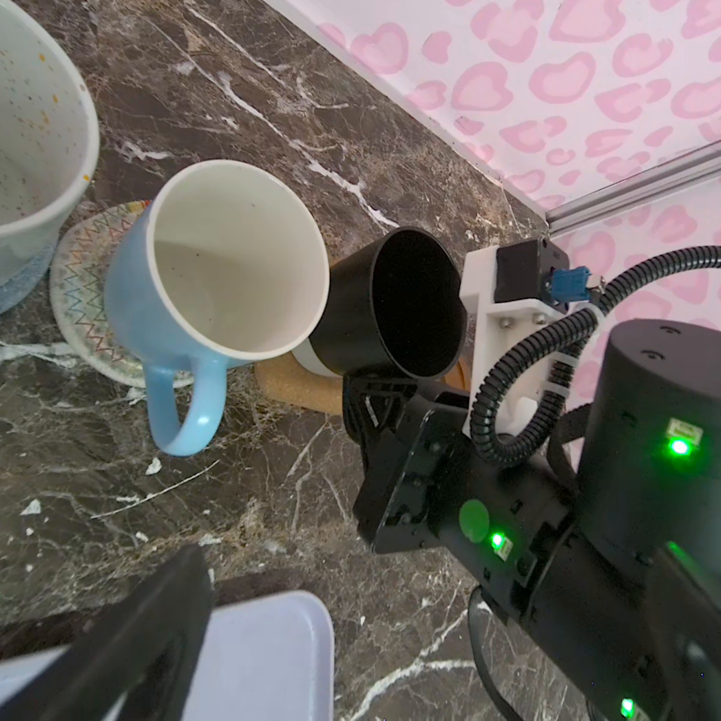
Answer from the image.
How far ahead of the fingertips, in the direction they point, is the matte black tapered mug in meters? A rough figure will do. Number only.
0.17
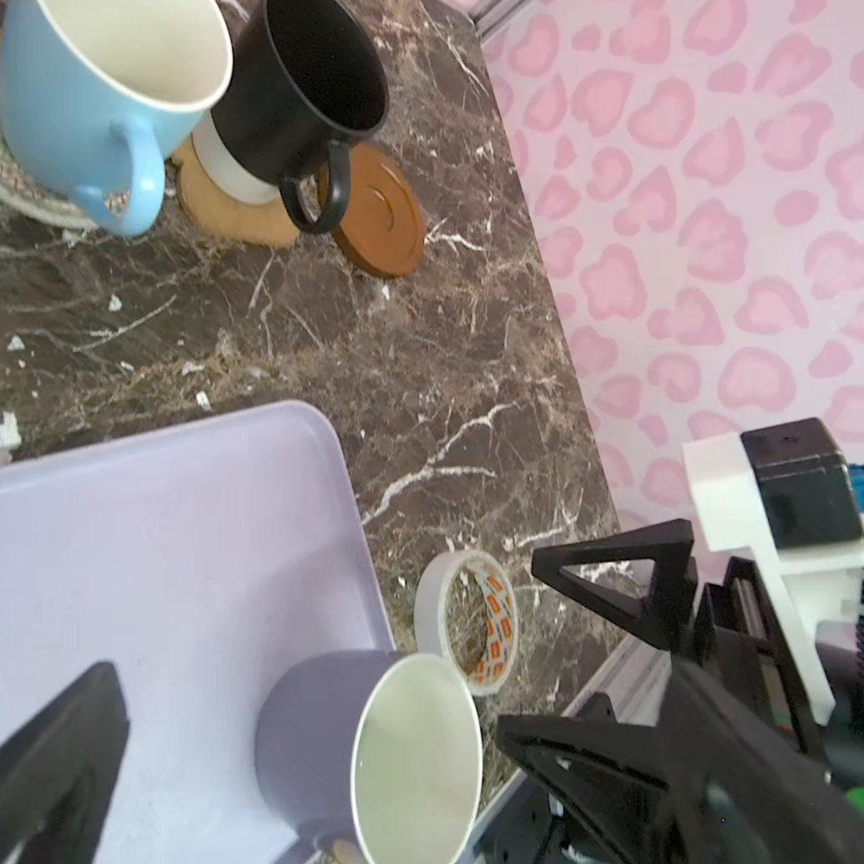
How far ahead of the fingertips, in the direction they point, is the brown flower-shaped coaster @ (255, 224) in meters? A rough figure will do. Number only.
0.32
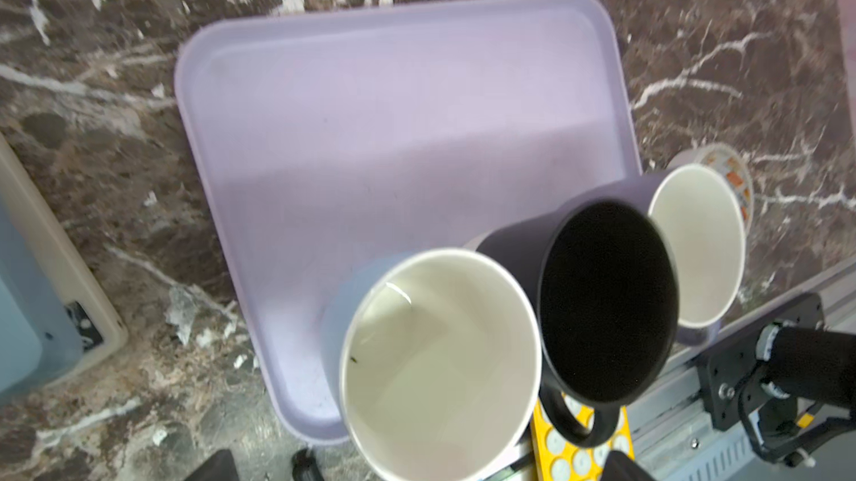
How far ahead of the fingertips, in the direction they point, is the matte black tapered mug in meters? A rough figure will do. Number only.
0.11
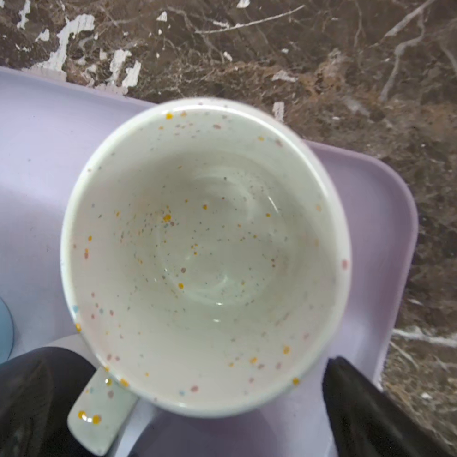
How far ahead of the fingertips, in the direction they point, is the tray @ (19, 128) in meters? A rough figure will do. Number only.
0.15
